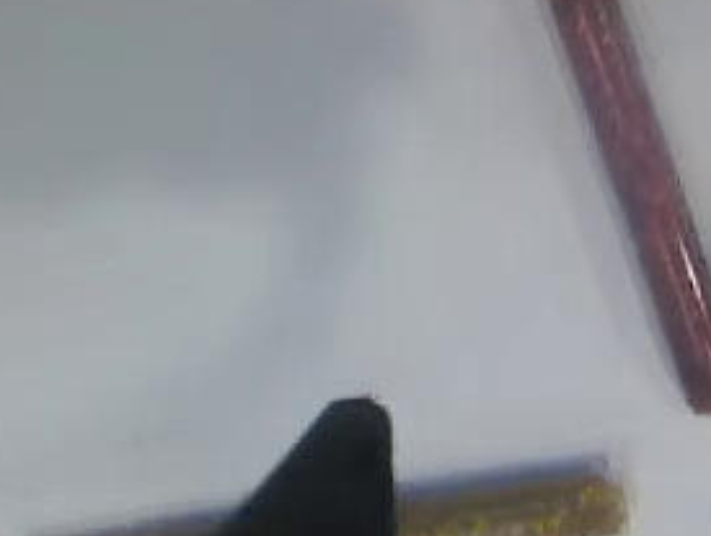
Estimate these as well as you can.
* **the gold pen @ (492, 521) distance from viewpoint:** 271 millimetres
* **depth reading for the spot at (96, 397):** 281 millimetres
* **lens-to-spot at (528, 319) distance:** 274 millimetres
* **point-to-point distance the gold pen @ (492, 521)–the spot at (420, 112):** 87 millimetres
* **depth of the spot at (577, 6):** 256 millimetres
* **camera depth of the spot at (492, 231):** 272 millimetres
